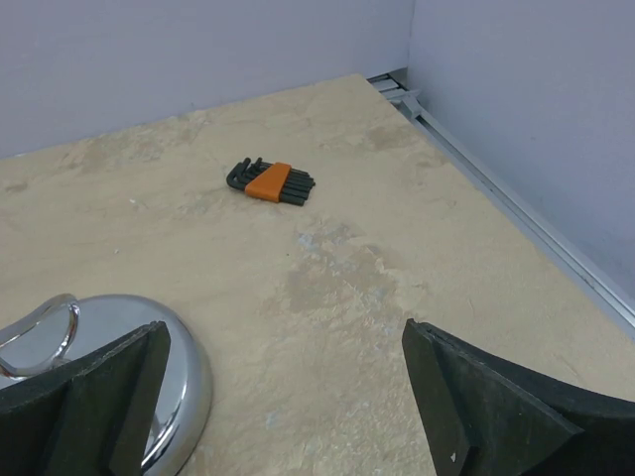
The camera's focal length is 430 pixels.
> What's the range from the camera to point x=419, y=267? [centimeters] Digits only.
31.2
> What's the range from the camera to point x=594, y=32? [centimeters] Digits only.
30.2
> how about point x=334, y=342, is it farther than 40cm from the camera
nope
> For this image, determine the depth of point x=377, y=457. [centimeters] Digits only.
22.2
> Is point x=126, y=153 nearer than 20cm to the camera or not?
nope
